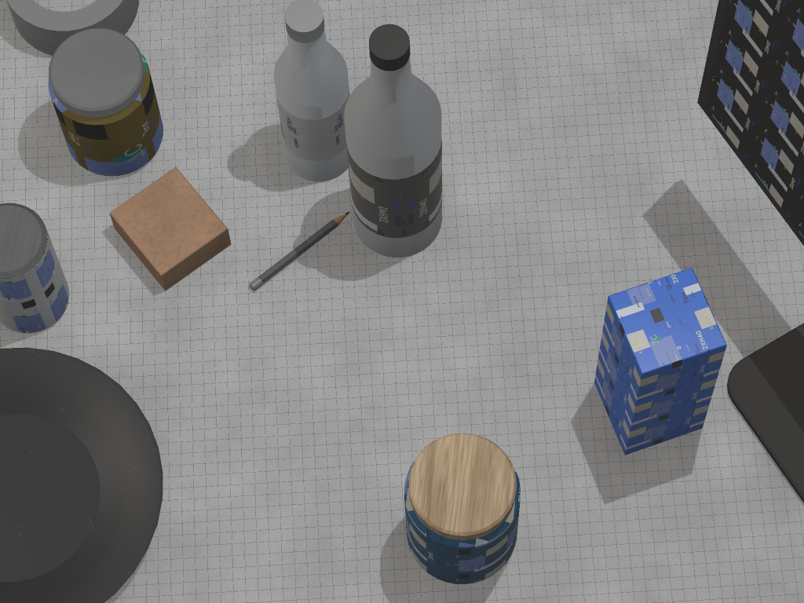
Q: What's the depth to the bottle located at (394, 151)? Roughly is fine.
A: 1.8 m.
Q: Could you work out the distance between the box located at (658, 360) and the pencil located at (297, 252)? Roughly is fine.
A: 0.4 m.
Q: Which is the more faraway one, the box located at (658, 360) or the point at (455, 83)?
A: The point at (455, 83).
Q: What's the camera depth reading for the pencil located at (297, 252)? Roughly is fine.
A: 1.9 m.
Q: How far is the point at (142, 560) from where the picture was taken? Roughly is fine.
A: 1.9 m.
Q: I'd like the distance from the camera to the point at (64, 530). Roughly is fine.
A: 1.9 m.
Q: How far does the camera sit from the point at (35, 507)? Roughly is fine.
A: 1.9 m.
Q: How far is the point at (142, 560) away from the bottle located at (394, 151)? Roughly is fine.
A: 0.4 m.
